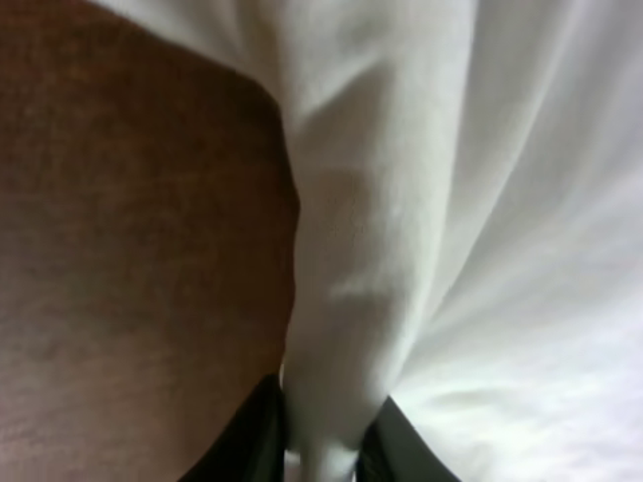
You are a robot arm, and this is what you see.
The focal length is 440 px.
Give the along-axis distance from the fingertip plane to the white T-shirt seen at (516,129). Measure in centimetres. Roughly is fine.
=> Around 4 centimetres forward.
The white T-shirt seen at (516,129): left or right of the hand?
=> Hmm, right.
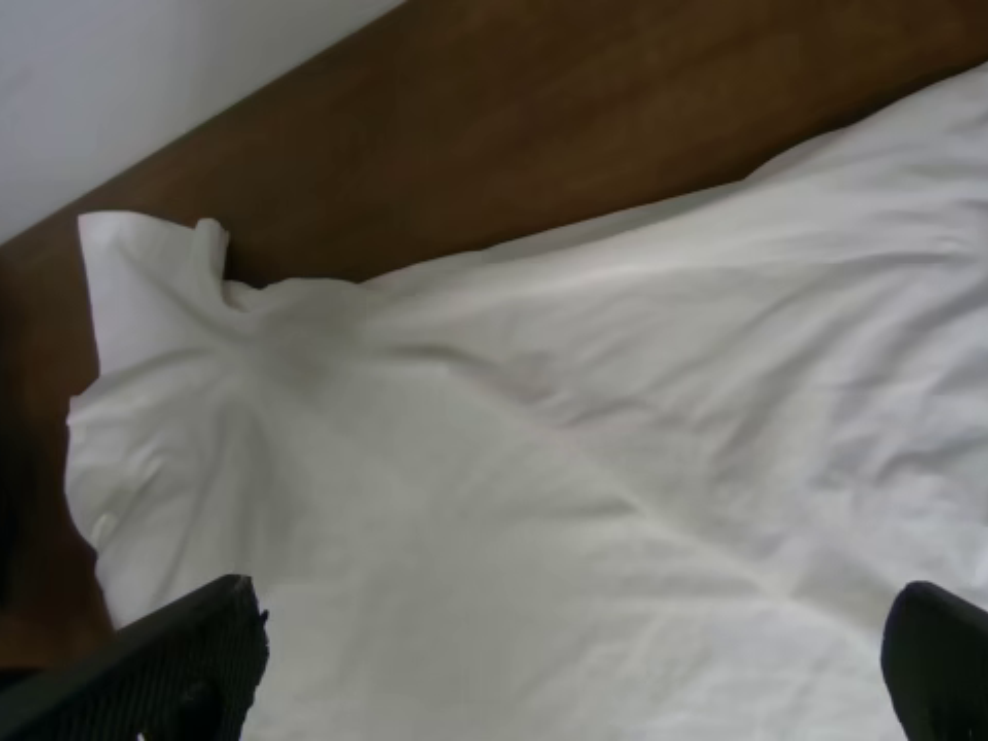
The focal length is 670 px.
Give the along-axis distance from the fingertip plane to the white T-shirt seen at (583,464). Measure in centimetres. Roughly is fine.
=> Around 21 centimetres forward.
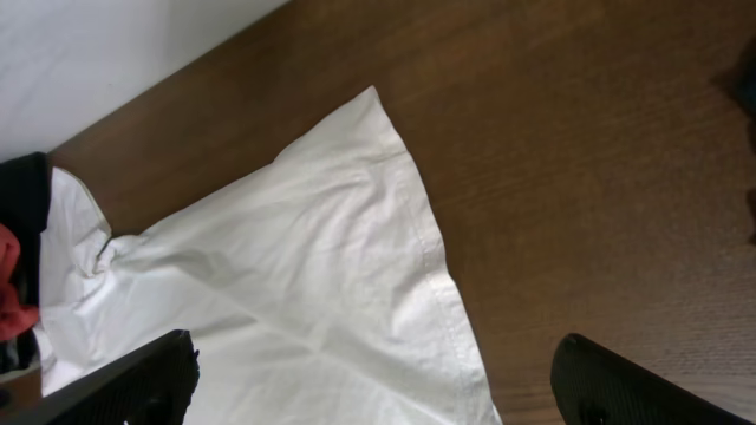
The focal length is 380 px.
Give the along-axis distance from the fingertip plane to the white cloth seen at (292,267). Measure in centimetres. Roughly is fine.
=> Around 24 centimetres forward.
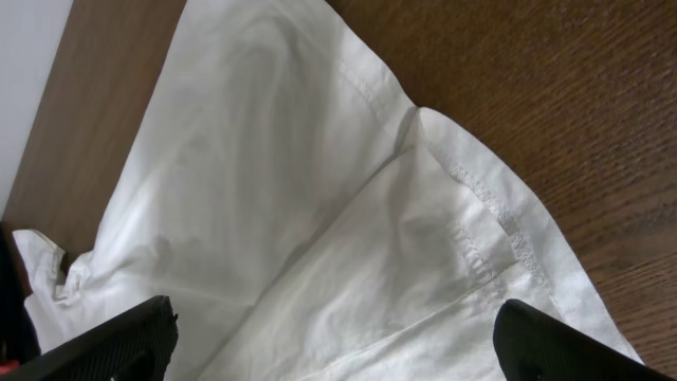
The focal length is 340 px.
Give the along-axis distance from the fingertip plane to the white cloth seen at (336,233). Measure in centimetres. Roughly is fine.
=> Around 10 centimetres forward.
